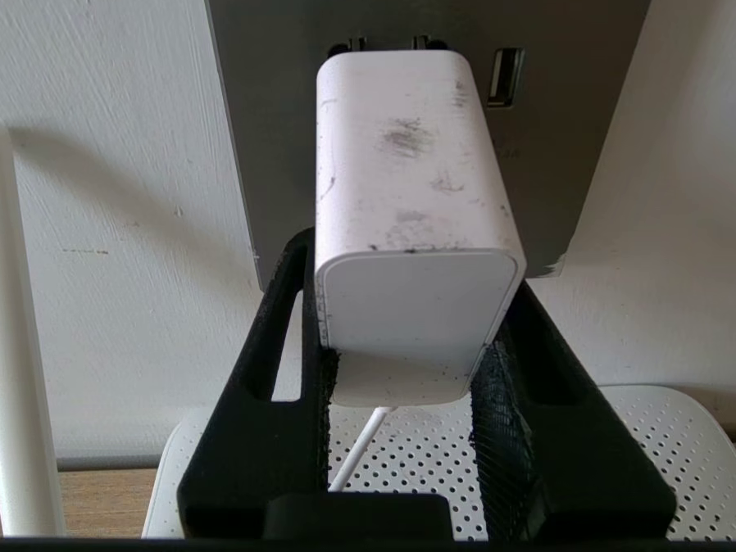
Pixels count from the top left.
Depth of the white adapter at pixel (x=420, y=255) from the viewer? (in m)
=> 0.078 metres
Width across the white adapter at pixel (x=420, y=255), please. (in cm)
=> 3.0 centimetres
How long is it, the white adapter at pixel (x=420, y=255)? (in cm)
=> 7.1 centimetres
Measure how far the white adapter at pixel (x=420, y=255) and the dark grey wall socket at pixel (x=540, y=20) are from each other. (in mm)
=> 61 millimetres
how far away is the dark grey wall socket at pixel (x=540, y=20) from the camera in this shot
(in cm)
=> 10.4 centimetres
